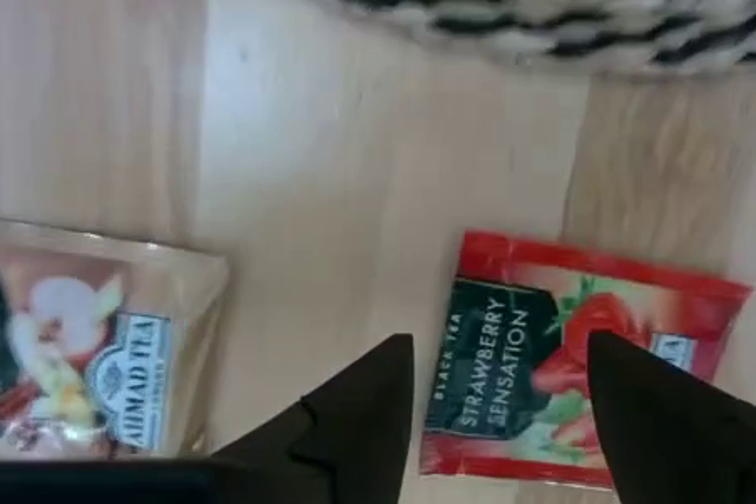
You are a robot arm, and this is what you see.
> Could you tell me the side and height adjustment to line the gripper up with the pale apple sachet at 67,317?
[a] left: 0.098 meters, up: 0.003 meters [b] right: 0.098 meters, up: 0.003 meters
a
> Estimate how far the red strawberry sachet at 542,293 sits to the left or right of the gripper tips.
right: 0.011 meters
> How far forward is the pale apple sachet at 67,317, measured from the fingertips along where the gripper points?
0.014 meters
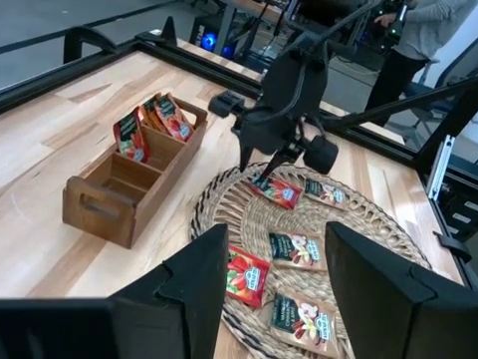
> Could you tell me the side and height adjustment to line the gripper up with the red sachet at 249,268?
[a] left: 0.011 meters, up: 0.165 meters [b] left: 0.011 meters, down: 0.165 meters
b
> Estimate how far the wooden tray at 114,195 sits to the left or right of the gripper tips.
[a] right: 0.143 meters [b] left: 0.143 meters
b
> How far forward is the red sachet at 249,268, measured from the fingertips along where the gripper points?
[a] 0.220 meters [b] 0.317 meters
a
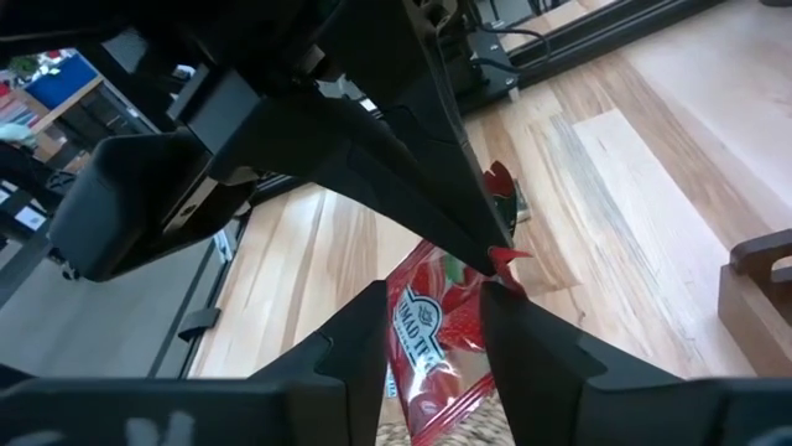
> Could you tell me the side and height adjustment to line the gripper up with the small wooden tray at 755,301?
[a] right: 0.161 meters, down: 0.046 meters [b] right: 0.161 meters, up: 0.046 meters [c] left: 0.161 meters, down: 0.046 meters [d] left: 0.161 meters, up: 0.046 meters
a
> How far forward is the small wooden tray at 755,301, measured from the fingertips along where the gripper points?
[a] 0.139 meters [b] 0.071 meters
b
